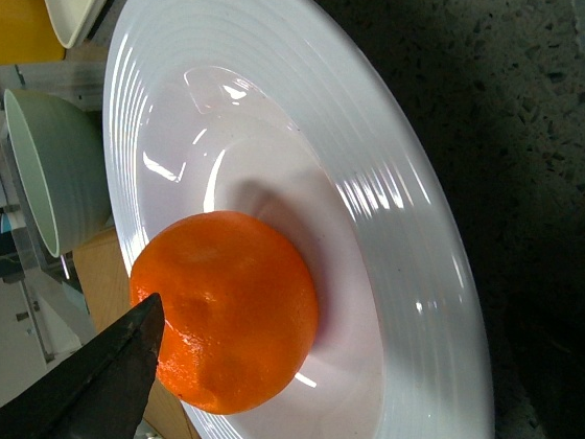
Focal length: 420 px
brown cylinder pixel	not in view
